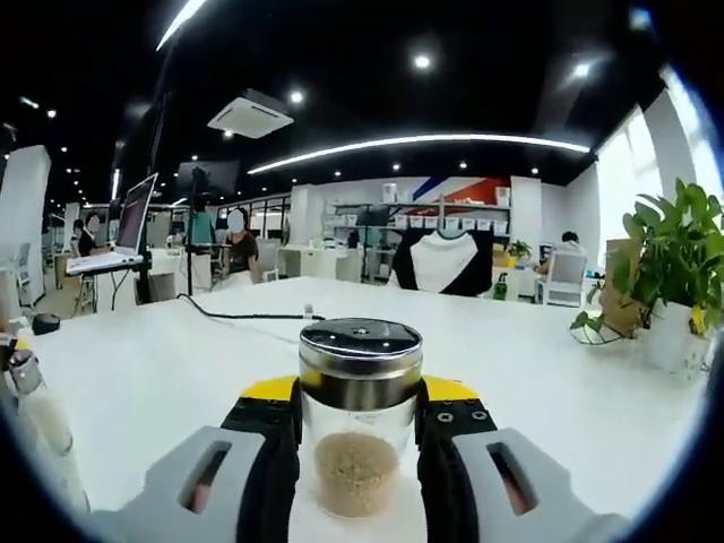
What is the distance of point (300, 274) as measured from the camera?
3378 mm

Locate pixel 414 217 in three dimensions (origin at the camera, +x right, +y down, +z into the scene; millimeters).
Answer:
(1130, -1111, 4768)

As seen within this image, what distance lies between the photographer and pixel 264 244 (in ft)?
8.19

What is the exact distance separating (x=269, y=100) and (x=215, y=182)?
155.8 centimetres

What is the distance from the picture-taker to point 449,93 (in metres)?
2.26

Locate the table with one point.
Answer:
(158, 373)

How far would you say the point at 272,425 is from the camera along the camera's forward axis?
0.06 m

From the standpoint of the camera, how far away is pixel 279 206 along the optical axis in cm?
544.5

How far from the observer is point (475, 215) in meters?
4.21

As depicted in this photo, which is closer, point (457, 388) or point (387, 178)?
point (457, 388)

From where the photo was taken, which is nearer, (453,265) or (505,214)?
(453,265)

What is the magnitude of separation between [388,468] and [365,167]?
5634mm

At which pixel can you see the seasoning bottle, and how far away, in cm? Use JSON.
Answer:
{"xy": [361, 415], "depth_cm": 8.4}

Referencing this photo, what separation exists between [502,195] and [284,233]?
16.053 ft

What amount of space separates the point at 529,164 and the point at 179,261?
18.794 ft

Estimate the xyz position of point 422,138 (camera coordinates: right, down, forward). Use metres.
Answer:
(0.940, -1.998, 3.106)

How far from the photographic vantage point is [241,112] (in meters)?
2.20

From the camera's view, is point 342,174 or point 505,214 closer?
point 505,214

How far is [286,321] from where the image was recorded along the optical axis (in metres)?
0.47
